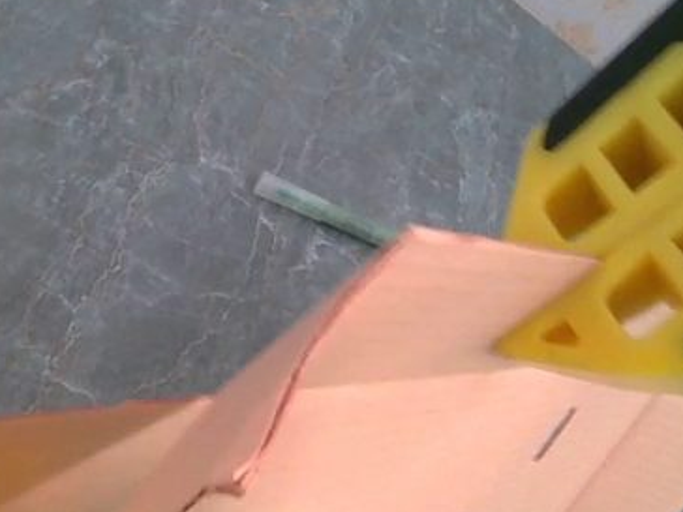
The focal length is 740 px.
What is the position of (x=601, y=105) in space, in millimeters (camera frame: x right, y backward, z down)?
(43, -130, -25)

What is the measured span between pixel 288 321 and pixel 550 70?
353mm

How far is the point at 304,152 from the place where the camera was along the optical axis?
0.422 meters

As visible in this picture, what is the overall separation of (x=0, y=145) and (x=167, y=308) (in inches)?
4.33

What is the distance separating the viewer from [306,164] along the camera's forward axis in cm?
41.8

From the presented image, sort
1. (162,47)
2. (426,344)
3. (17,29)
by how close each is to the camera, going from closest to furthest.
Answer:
(426,344), (17,29), (162,47)

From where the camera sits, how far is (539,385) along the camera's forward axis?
18.6 centimetres

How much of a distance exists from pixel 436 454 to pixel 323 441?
0.048m

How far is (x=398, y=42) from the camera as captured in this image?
52.4cm

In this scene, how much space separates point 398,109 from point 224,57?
119 millimetres

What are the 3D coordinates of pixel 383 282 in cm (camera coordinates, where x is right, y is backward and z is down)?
(0.5, -9.0, 0.3)

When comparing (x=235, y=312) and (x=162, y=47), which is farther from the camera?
(x=162, y=47)

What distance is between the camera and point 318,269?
38.1 cm

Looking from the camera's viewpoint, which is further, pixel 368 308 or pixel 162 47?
pixel 162 47

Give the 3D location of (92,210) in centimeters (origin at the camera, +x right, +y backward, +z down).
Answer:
(-11.6, -33.3, -2.1)

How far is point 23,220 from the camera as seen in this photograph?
312 mm

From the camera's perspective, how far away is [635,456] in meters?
0.273

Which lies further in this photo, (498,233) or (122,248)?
(498,233)

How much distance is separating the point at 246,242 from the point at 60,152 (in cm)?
10.0

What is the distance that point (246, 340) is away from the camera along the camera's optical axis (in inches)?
13.31

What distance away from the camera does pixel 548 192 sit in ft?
0.446

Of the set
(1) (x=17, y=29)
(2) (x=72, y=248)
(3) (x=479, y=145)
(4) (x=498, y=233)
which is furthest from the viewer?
(3) (x=479, y=145)

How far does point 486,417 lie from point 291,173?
0.256 meters
